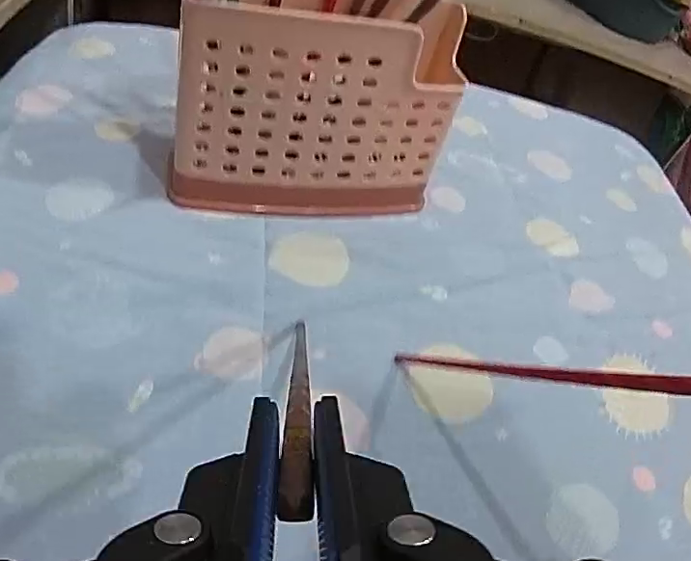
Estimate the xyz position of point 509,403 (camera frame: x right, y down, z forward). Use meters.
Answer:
(0.097, 0.072, 0.335)

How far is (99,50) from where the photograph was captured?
0.497 metres

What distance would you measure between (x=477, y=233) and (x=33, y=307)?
12.12 inches

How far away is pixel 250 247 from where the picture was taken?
14.55 inches

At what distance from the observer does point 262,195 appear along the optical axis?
0.386 m

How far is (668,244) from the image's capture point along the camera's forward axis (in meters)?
0.495

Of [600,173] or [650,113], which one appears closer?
[600,173]

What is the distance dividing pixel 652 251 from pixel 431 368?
276 mm

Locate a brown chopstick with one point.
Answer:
(296, 396)

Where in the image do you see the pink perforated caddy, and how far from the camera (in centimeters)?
(314, 107), 34.3 centimeters

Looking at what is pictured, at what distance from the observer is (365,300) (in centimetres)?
36.2

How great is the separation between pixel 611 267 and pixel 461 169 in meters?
0.150

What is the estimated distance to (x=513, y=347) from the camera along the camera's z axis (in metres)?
0.365

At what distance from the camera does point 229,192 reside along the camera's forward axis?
381 mm

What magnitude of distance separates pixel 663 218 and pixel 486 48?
18.79 inches

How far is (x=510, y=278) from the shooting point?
1.340ft

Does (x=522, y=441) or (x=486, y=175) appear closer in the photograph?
(x=522, y=441)

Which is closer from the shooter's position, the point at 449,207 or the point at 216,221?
the point at 216,221

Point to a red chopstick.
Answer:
(574, 374)

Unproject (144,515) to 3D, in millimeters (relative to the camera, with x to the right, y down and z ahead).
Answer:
(-89, 108, 244)
